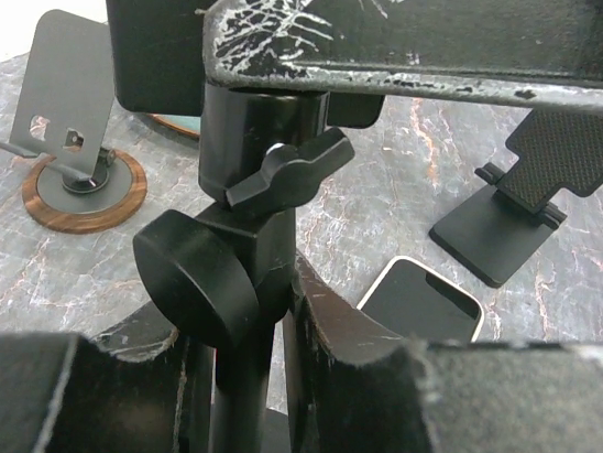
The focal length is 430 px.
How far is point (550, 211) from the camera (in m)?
0.320
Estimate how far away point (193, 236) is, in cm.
8.1
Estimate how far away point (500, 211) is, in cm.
39.1
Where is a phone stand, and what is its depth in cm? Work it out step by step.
Position in the image: (58, 81)
Opposite edges: (36, 29), (86, 231)
Size in the image = √((86 − 36)² + (231 − 29)²) = 208 px
Real size ≈ 14.0 cm
Depth = focal length × real size / size in the image = 430 × 14.0 / 208 = 28.9 cm
